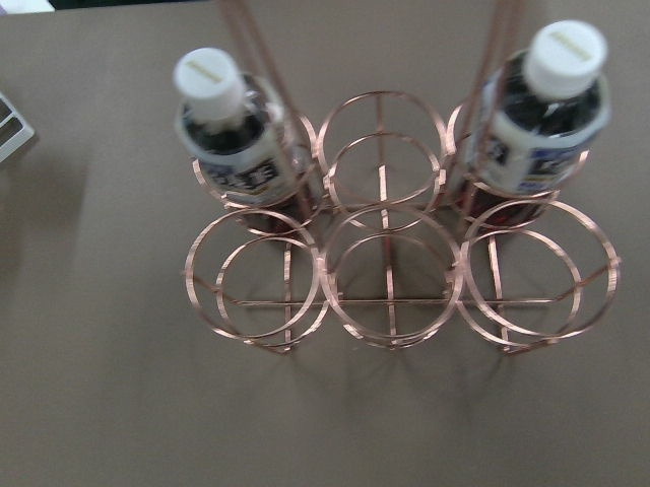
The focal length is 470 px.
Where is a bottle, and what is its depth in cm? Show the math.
Location: (551, 112)
Opposite edges: (488, 184), (597, 31)
Span in pixels = sqrt((597 - 488)^2 + (184 - 31)^2) = 188 px
Physical span: about 11.6 cm
Depth = focal length * physical span / span in pixels = 470 * 11.6 / 188 = 29.0 cm
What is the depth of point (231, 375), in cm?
39.5
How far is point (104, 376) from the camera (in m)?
0.403
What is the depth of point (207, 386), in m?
0.393
